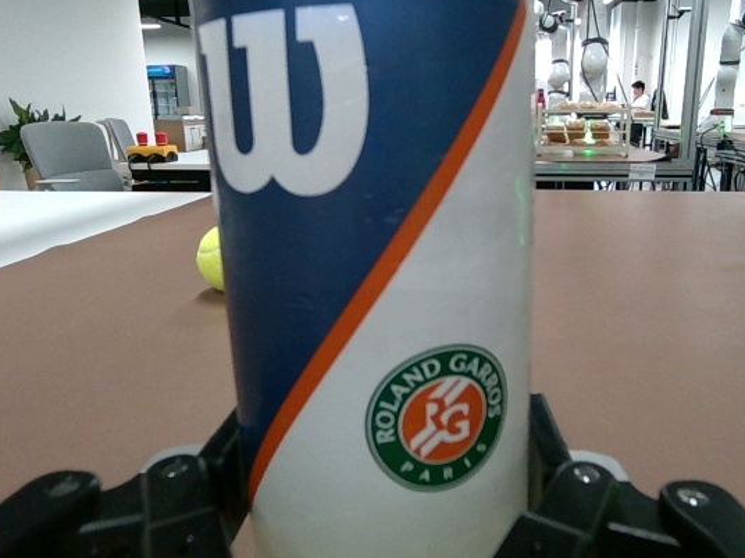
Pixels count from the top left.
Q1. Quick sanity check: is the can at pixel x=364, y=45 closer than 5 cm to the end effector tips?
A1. no

